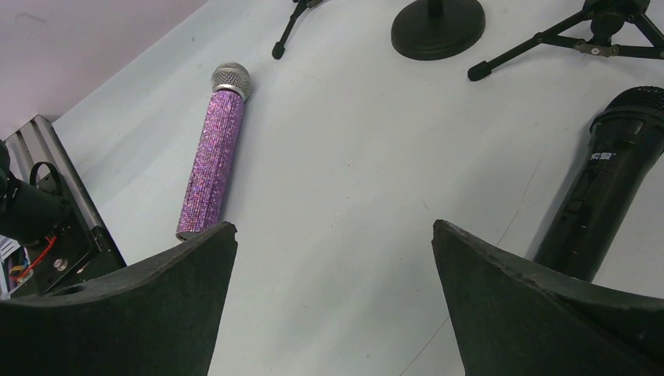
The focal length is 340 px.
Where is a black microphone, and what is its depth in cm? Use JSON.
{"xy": [626, 149], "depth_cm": 23.0}
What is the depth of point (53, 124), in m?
0.57
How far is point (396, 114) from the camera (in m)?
0.36
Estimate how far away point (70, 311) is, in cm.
5.7
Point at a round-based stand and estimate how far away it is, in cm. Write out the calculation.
Location: (438, 25)
Edges: (391, 30), (483, 30)
Size in pixels = 483 - 391 = 92 px
Actual size ~ 10.6 cm
Distance = focal length * actual size / size in pixels = 340 * 10.6 / 92 = 39.2 cm
